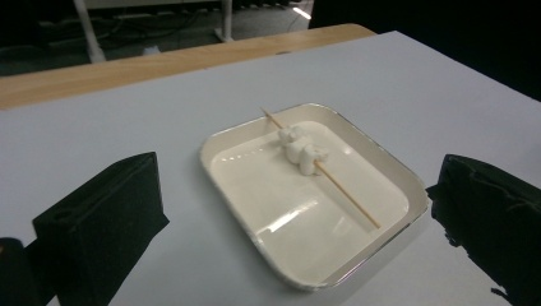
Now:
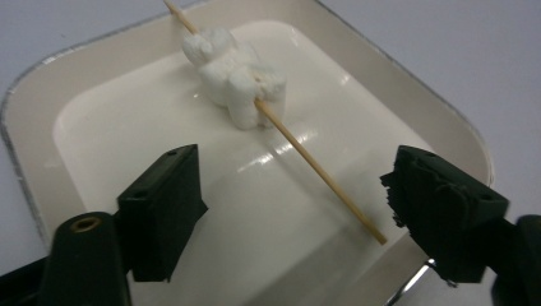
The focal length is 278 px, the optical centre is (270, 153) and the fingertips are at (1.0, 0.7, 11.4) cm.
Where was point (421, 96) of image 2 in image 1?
[394, 164]
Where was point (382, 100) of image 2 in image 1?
[374, 166]
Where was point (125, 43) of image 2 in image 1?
[244, 129]
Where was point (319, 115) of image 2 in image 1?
[342, 171]
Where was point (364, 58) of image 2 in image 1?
[364, 144]
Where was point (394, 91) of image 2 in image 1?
[381, 161]
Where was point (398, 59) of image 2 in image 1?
[382, 145]
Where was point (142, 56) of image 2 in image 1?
[249, 136]
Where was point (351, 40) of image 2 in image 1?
[357, 134]
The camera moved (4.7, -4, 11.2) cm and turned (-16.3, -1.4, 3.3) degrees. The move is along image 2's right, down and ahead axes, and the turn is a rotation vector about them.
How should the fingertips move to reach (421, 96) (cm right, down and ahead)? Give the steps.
Match in image 1: (394, 164)
Lens distortion: small, but the parallax is too slight for a reliable depth
Depth by eye ≈ 12.2 cm
Right of the camera = (x - centre x) × depth / focal length = (421 - 270) × 12.2 / 278 = 6.6 cm
Down from the camera = (y - centre y) × depth / focal length = (96 - 153) × 12.2 / 278 = -2.5 cm
Offset = (right, down, depth) - fingertips = (6.6, -2.5, 12.2) - (1.0, 0.7, 11.4) = (5.6, -3.2, 0.8) cm
Would the fingertips close on that exact spot? no
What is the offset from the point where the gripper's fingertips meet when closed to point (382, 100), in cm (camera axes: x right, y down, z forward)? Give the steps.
Match in image 1: (374, 166)
Lens distortion: small, but the parallax is too slight for a reliable depth
Depth by eye ≈ 13.6 cm
Right of the camera = (x - centre x) × depth / focal length = (382 - 270) × 13.6 / 278 = 5.5 cm
Down from the camera = (y - centre y) × depth / focal length = (100 - 153) × 13.6 / 278 = -2.6 cm
Offset = (right, down, depth) - fingertips = (5.5, -2.6, 13.6) - (1.0, 0.7, 11.4) = (4.5, -3.3, 2.2) cm
Would the fingertips close on that exact spot? no
